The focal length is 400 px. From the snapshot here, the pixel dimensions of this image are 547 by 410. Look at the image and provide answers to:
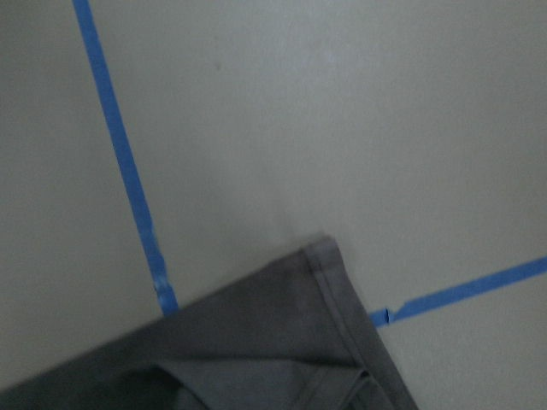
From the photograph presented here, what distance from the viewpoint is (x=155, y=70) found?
0.840 feet

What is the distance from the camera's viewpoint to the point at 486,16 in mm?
271

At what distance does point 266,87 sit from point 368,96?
2.64 inches

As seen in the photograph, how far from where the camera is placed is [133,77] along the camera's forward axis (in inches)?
10.03

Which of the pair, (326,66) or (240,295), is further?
(326,66)

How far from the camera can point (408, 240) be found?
0.245 m

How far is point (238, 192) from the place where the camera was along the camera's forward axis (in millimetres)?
247

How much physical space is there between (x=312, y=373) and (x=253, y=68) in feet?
0.636

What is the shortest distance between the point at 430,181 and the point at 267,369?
0.153 m

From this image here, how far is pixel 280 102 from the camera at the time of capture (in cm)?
25.6

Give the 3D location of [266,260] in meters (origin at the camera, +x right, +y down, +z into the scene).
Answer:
(-0.005, 0.035, 0.243)

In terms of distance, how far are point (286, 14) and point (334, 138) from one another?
0.299 feet

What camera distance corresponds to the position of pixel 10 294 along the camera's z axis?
9.21 inches

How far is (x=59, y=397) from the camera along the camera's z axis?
0.742 ft

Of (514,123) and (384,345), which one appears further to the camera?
(514,123)

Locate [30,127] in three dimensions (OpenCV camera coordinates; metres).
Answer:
(-0.153, -0.048, 0.248)

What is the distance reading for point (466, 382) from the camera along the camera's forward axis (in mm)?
238

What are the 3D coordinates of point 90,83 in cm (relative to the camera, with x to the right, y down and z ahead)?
(-11.8, -7.7, 25.3)

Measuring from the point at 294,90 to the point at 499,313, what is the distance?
0.623ft

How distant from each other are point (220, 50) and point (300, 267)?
150 mm
